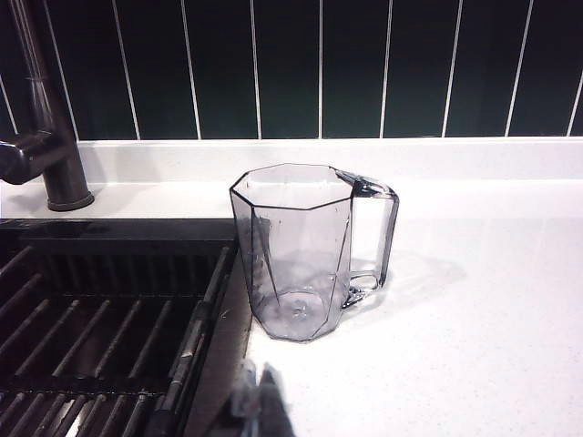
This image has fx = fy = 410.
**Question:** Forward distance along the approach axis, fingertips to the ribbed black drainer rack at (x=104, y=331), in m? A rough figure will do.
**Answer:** ~0.21 m

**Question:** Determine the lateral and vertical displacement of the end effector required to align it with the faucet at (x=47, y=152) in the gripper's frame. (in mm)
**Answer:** left: 250 mm and down: 83 mm

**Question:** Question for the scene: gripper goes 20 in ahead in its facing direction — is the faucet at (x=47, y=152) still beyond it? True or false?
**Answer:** false

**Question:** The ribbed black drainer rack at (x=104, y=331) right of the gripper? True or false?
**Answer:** false

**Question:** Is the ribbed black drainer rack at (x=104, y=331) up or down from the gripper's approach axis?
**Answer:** down

